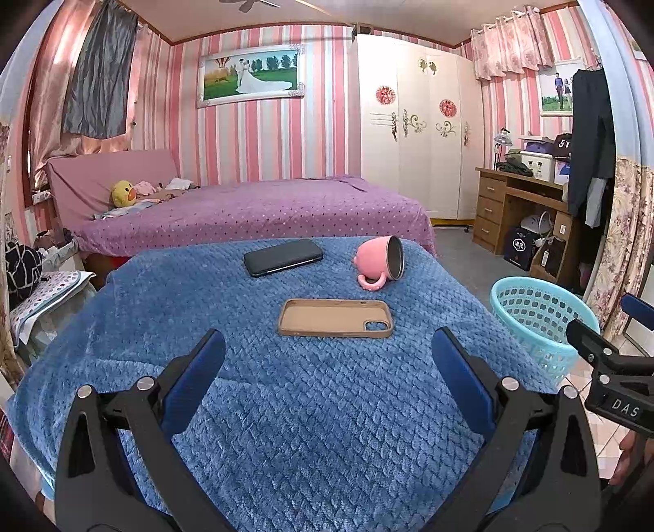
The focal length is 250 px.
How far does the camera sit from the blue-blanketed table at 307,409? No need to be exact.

about 20 centimetres

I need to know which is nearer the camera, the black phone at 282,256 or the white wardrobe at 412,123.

the black phone

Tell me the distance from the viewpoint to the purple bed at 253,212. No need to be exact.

about 111 centimetres

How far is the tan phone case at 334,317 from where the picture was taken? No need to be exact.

about 34 centimetres

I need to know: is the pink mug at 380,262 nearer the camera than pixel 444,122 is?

yes

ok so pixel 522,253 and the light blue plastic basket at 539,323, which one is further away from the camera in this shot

pixel 522,253

